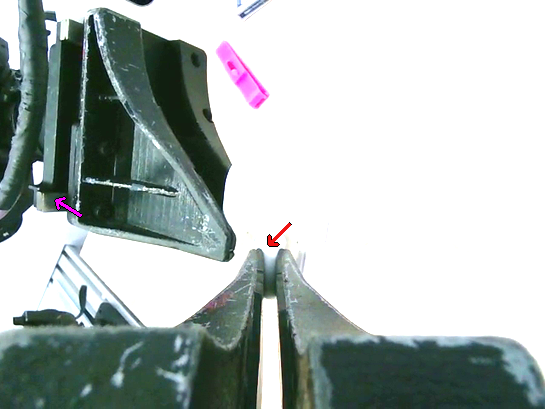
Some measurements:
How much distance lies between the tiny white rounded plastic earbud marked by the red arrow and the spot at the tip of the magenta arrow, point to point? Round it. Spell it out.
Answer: Eleven centimetres.
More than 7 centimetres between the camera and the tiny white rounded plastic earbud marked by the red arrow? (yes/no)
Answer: Yes.
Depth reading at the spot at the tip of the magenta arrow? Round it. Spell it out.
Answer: Seventeen centimetres.
